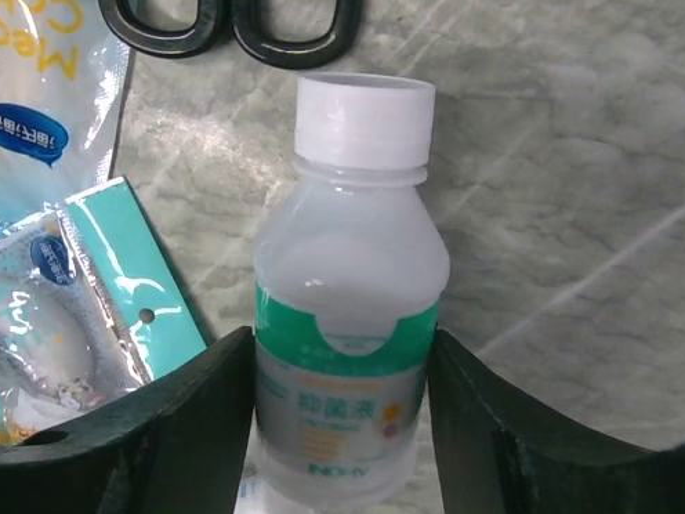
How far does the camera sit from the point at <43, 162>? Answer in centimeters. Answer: 15.3
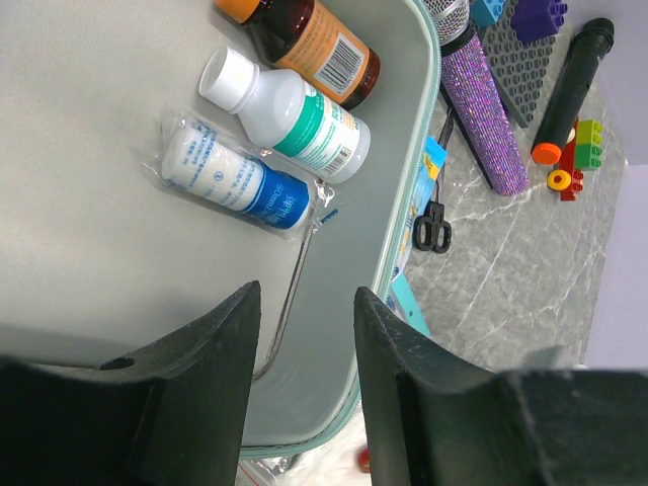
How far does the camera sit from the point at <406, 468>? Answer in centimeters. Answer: 6.7
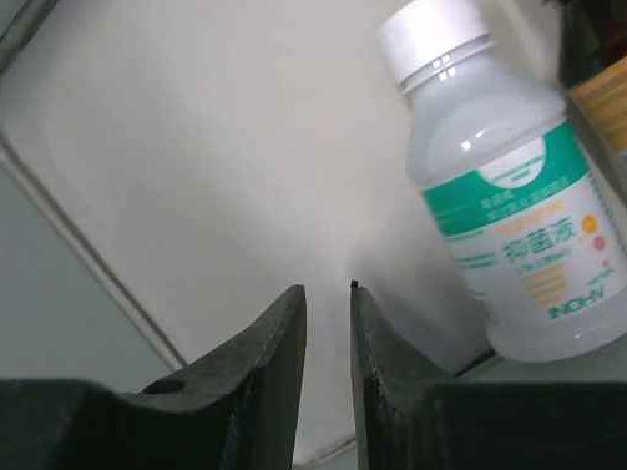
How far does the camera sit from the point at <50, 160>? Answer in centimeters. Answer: 21.4
